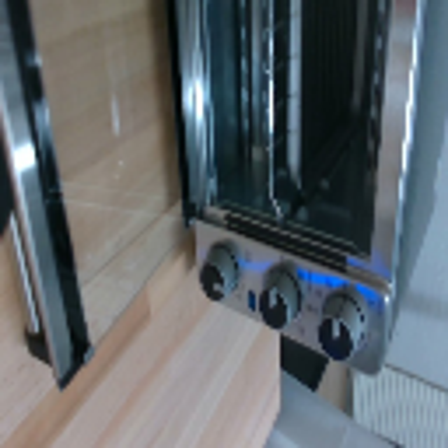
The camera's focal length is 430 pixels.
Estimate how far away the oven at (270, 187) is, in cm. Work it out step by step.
Real size ≈ 20.5 cm
Edges: (183, 187), (404, 187)
Size in the image = 404 - 183 = 221 px
Depth = focal length · real size / size in the image = 430 · 20.5 / 221 = 39.9 cm
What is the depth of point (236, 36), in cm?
45.4
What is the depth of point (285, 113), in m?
0.392
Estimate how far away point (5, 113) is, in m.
0.238
